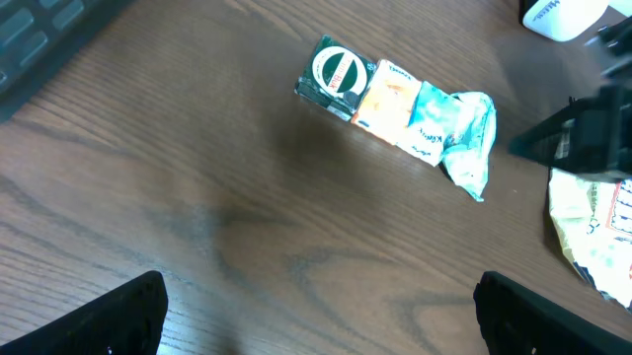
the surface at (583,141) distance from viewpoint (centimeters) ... 24.0
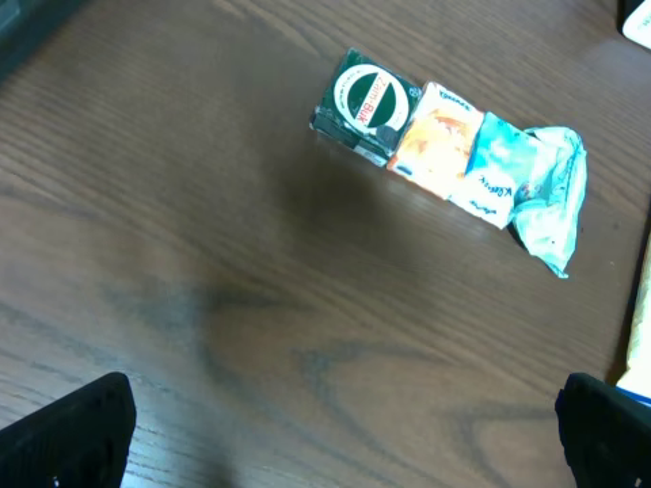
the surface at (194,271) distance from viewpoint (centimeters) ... 27.2
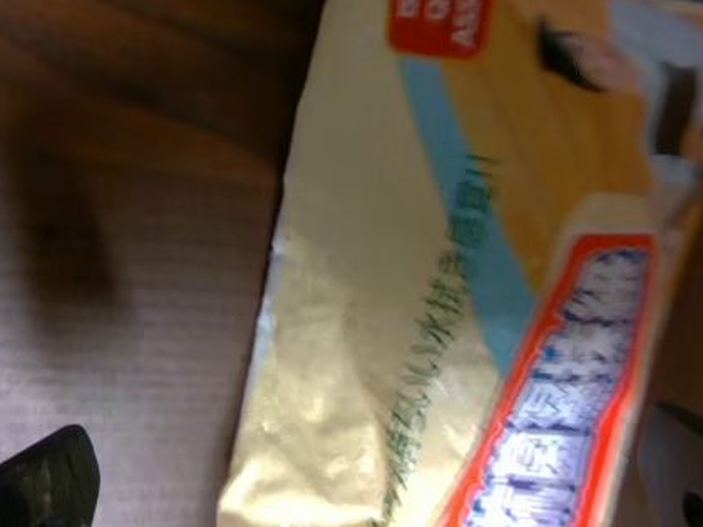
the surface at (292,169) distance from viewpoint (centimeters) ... 11.3
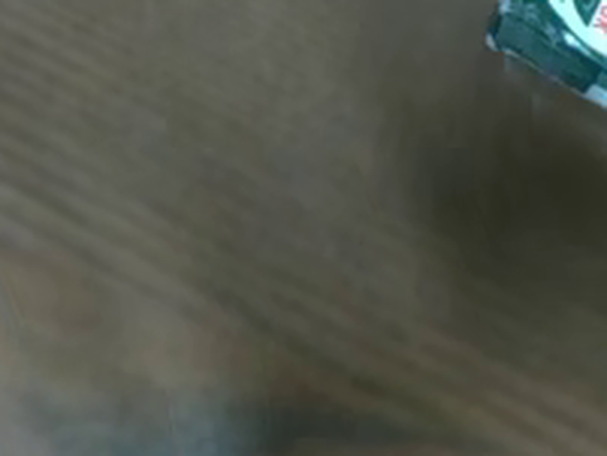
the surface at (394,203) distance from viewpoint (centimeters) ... 29.7
